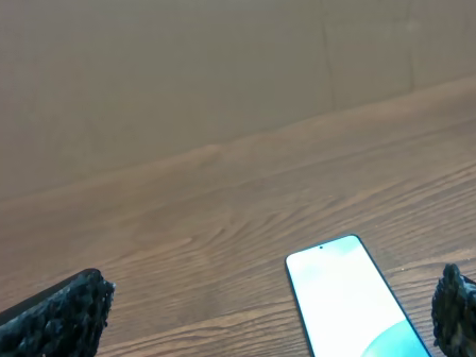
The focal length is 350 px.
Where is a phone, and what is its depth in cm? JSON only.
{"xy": [356, 321], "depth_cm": 25.8}
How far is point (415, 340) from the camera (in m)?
0.235
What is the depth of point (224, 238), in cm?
39.1
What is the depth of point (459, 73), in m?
0.630
